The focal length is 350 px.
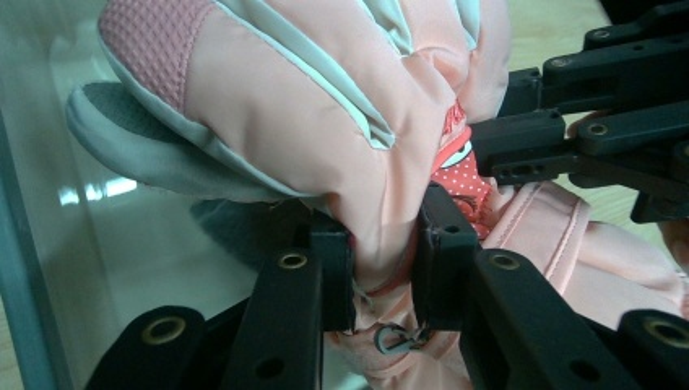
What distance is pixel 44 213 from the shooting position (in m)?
0.144

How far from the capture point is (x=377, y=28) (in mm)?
73

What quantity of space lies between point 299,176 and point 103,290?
0.405 feet

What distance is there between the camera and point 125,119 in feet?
0.250

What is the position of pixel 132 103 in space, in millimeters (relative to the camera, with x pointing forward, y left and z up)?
(77, 47, 20)

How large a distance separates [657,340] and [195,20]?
9.3cm

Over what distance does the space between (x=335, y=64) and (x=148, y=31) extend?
34 millimetres

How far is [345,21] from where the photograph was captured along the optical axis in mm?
69

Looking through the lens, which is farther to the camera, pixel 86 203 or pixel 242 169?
pixel 86 203

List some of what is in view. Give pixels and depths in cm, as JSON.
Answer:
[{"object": "glove", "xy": [325, 137], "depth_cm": 7.0}]

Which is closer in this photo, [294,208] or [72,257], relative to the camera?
[72,257]

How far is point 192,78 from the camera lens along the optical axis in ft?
0.214

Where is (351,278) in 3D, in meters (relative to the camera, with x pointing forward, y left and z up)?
(0.083, -0.002, -0.019)

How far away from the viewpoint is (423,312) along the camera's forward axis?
83 mm

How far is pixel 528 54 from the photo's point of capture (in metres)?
0.351

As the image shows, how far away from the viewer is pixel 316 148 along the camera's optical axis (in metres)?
0.070

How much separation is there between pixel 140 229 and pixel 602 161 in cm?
17.7

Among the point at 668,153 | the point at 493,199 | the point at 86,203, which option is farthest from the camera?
the point at 86,203
